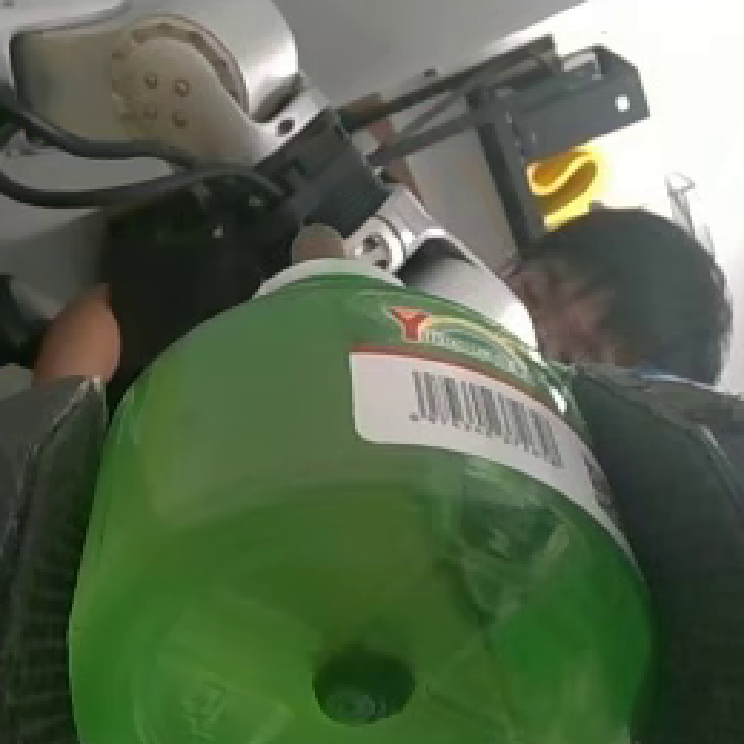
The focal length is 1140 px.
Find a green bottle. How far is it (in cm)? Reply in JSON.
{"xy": [350, 570], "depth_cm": 7.4}
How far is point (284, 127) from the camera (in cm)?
38.7
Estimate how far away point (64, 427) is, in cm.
8.6
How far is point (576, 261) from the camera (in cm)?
84.1
